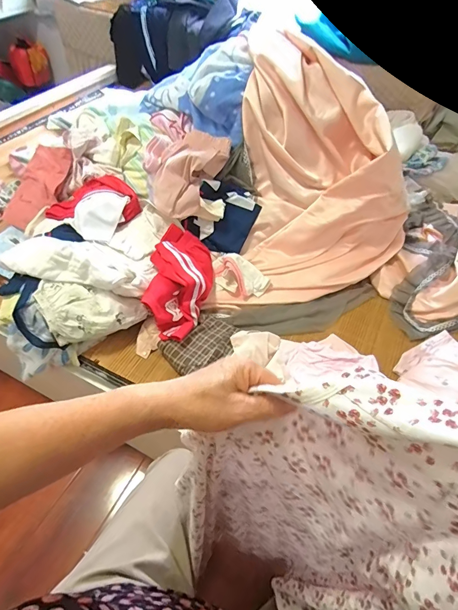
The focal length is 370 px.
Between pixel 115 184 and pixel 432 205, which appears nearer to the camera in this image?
pixel 115 184

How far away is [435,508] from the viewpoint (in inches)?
9.94

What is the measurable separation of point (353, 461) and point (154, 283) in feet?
2.042

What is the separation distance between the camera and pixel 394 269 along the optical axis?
3.306 ft

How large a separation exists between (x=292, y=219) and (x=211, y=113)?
0.337 meters

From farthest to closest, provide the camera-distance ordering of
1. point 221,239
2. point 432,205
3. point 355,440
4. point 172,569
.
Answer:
1. point 432,205
2. point 221,239
3. point 172,569
4. point 355,440

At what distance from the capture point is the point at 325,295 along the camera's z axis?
0.959 metres

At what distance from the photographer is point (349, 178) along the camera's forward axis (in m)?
0.879

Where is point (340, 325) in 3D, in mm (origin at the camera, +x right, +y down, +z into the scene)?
(283, 53, 924)

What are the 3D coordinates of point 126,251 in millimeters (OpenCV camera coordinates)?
(-242, -128, 865)

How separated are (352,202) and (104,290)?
0.635m

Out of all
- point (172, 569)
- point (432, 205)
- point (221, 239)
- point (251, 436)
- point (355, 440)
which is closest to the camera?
point (355, 440)

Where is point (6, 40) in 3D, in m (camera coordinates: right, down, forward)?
(-1.038, -1.234, 1.703)

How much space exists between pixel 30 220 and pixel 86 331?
14.84 inches

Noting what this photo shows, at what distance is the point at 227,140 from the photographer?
902mm

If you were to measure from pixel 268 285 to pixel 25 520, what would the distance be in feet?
2.894

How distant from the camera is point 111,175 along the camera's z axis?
91.0 centimetres

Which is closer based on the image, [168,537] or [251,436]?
[251,436]

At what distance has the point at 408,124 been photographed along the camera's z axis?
53.34 inches

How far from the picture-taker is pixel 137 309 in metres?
0.831

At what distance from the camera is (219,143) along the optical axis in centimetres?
90.6

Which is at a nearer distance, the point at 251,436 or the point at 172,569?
the point at 251,436

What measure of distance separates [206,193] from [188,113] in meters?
0.242
